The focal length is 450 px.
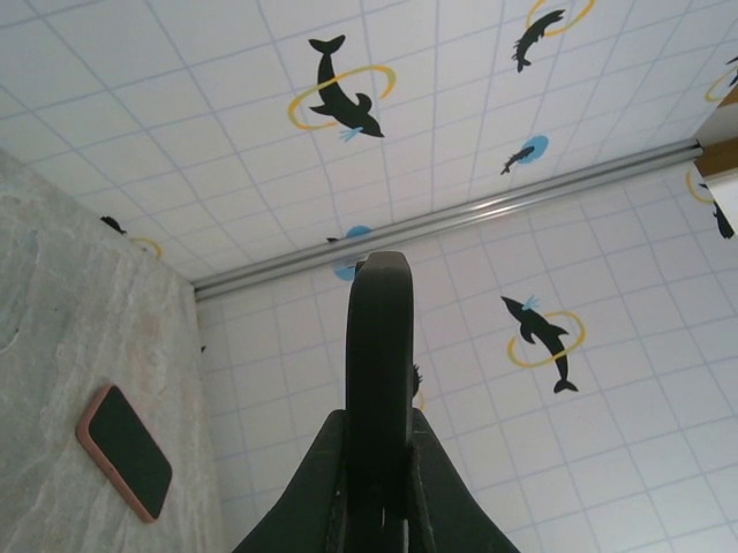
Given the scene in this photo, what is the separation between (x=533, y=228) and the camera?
0.82 metres

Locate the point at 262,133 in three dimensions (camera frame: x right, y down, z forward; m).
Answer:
(-0.124, -0.172, 0.531)

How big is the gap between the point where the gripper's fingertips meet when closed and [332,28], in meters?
0.43

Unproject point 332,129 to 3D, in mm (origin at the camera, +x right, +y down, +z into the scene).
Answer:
(-43, -184, 558)

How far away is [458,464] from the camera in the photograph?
707 millimetres

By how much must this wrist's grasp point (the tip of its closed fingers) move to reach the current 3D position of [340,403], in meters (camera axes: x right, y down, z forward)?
(-0.047, 0.177, 0.662)

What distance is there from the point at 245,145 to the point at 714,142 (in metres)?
0.88

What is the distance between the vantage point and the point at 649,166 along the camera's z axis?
2.673ft

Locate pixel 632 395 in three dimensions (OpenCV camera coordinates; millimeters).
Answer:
(422, 186, 713)

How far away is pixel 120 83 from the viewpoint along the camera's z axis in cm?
42.2

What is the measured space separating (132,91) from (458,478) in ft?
1.60

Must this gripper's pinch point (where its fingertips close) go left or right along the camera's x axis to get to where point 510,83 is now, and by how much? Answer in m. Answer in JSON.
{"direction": "right", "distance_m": 0.178}

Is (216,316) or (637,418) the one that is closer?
(637,418)

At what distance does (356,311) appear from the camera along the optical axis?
77mm

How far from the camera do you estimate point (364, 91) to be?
51.4 cm

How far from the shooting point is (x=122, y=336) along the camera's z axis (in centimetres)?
53.6

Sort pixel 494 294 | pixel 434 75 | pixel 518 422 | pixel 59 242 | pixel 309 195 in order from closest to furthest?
pixel 59 242, pixel 434 75, pixel 309 195, pixel 518 422, pixel 494 294

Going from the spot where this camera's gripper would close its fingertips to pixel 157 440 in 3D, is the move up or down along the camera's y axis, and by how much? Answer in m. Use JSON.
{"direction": "down", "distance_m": 0.164}

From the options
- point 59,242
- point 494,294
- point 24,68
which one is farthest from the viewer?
point 494,294

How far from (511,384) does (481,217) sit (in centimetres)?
29.8

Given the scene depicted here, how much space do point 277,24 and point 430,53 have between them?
0.560ft

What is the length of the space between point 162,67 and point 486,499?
27.76 inches

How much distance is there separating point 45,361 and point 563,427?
692 millimetres

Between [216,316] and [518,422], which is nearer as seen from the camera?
[518,422]

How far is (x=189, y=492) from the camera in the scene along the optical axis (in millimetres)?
583

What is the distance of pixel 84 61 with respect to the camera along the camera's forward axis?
392 mm
